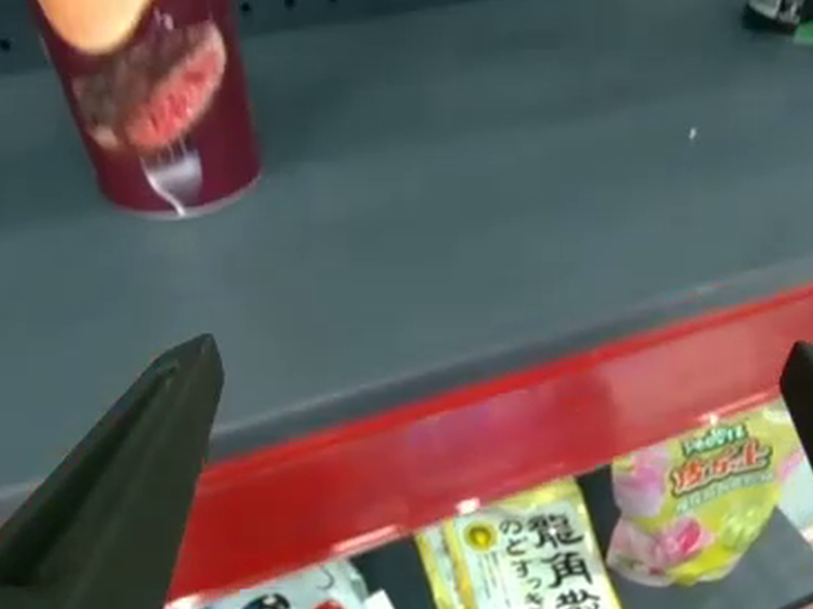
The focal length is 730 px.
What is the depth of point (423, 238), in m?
0.274
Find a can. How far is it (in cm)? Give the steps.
Pixel: (138, 38)
Edge pixels: (69, 107), (243, 76)
Apparent size = √((243 - 69)² + (107 - 76)²) = 177 px
Actual size ≈ 6.3 cm
Depth = focal length × actual size / apparent size = 730 × 6.3 / 177 = 26.0 cm
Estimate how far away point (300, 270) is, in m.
0.262
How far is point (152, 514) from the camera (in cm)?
9.7
